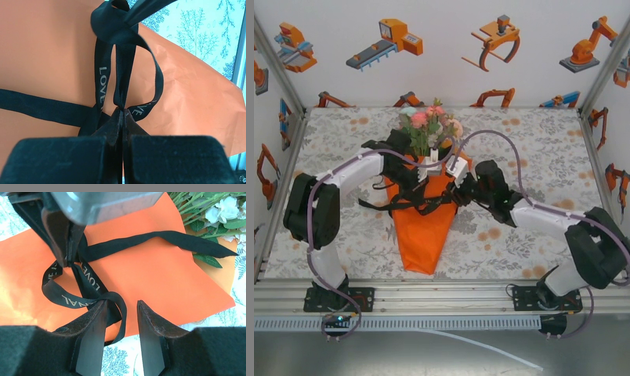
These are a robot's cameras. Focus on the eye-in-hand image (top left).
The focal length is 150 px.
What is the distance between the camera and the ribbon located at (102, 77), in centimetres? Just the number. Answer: 16.2
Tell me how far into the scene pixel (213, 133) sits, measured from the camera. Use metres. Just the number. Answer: 0.220
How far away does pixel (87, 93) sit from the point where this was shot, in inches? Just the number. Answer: 6.8
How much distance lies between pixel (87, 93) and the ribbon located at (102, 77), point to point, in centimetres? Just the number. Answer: 2.8
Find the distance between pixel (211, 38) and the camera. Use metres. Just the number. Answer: 0.246
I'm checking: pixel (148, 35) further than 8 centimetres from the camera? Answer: Yes
